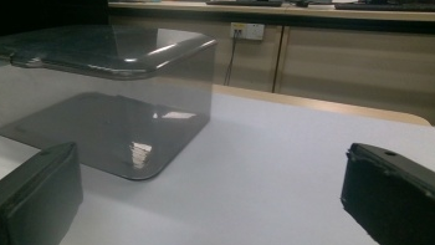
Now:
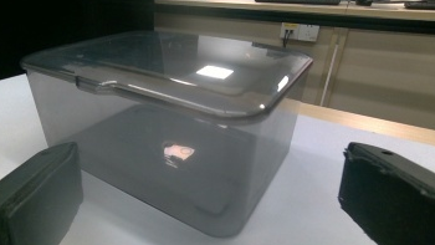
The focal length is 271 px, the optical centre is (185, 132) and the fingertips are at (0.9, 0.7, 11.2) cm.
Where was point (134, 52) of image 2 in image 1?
[64, 38]
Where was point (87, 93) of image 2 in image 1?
[20, 69]
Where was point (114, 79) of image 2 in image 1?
[42, 56]
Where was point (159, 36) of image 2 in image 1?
[93, 28]
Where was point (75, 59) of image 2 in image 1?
[11, 45]
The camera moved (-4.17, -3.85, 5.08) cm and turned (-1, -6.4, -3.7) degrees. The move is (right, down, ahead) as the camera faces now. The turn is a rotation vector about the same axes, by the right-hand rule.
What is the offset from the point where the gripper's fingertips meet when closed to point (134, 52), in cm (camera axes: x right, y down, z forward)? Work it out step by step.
Match in image 1: (64, 38)
Lens distortion: small
Without the rotation = (64, 38) rotated by (1, 6.4, 3.7) degrees = (104, 30)
Disparity in x = 104 − 134 = -30 px
Pixels from centre = 104 − 185 = -81 px
Depth = (focal length × move right − pixels from centre × move ahead) ÷ disparity = (271 × (-4.17) − (-81) × 5.08) ÷ (-30) = (-1130.07 − (-411.48)) ÷ (-30) = -718.59 ÷ (-30) = 24.0 cm
Right of the camera = (x − centre x) × depth ÷ focal length = (134 − 185) × 24.0 ÷ 271 = -4.5 cm
Down from the camera = (y − centre y) × depth ÷ focal length = (52 − 132) × 24.0 ÷ 271 = -7.1 cm
From the fingertips = (right, down, depth) − fingertips = (-4.5, -7.1, 24.0) − (0.9, 0.7, 11.2) = (-5.4, -7.8, 12.8) cm
Would closing now pinch that exact spot? no
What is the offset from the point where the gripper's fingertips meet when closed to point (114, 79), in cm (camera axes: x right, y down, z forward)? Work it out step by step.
Match in image 1: (42, 56)
Lens distortion: small
Without the rotation = (42, 56) rotated by (1, 6.4, 3.7) degrees = (83, 47)
Disparity in y = 47 − 79 = -32 px
Pixels from centre = 47 − 132 = -85 px
Depth = (focal length × move down − pixels from centre × move ahead) ÷ disparity = (271 × (-3.85) − (-85) × 5.08) ÷ (-32) = (-1043.35 − (-431.8)) ÷ (-32) = -611.55 ÷ (-32) = 19.1 cm
Right of the camera = (x − centre x) × depth ÷ focal length = (114 − 185) × 19.1 ÷ 271 = -5.0 cm
Down from the camera = (y − centre y) × depth ÷ focal length = (79 − 132) × 19.1 ÷ 271 = -3.7 cm
From the fingertips = (right, down, depth) − fingertips = (-5.0, -3.7, 19.1) − (0.9, 0.7, 11.2) = (-5.9, -4.4, 7.9) cm
Would closing now pinch that exact spot? no
